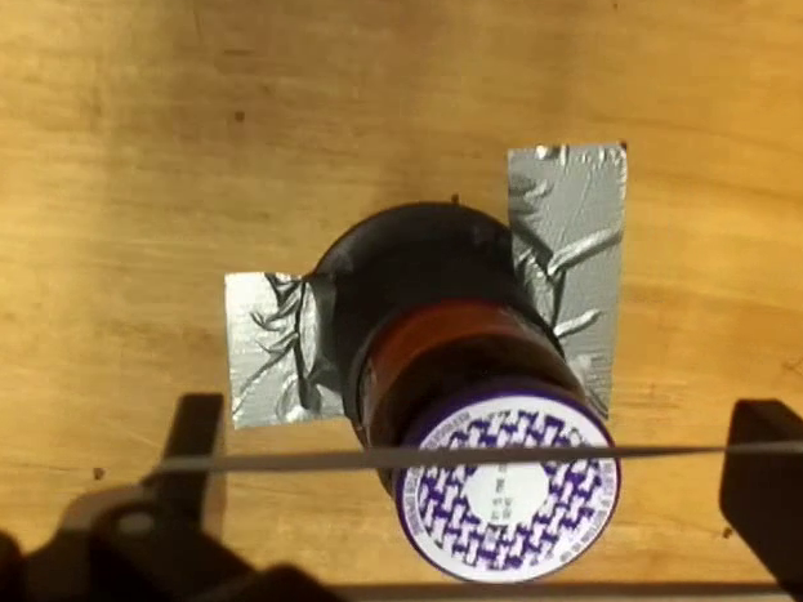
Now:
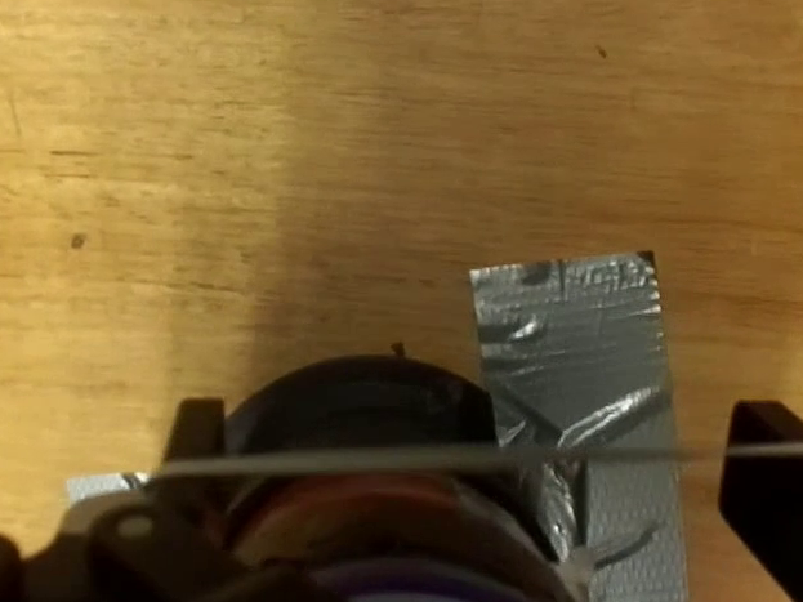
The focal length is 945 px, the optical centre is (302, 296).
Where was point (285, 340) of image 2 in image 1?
[379, 190]
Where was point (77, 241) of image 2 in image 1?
[239, 116]
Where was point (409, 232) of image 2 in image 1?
[469, 122]
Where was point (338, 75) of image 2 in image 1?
[432, 7]
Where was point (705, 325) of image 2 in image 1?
[650, 192]
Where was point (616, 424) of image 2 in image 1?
[587, 250]
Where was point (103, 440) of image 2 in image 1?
[251, 251]
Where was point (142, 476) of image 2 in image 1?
[281, 276]
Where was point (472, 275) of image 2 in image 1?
[508, 152]
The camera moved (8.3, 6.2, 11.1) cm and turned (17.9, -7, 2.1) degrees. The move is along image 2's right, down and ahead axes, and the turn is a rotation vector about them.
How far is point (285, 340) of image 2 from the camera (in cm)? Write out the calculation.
Same point in image 1: (379, 190)
Lens distortion: small
Without the rotation = (379, 190) rotated by (-17.9, 7, -2.1) degrees = (501, 484)
Disparity in x = 501 − 285 = 216 px
Pixels from centre = 501 − 302 = 199 px
Depth = (focal length × move right − pixels from centre × move ahead) / disparity = (945 × 8.3 − 199 × 11.1) / 216 = (7843.5 − 2208.9) / 216 = 5634.6 / 216 = 26.1 cm
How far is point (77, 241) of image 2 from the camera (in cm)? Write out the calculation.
Same point in image 1: (239, 116)
Lens distortion: small
Without the rotation = (239, 116) rotated by (-17.9, 7, -2.1) degrees = (355, 415)
Disparity in x = 355 − 77 = 278 px
Pixels from centre = 355 − 302 = 53 px
Depth = (focal length × move right − pixels from centre × move ahead) / disparity = (945 × 8.3 − 53 × 11.1) / 278 = (7843.5 − 588.3) / 278 = 7255.2 / 278 = 26.1 cm
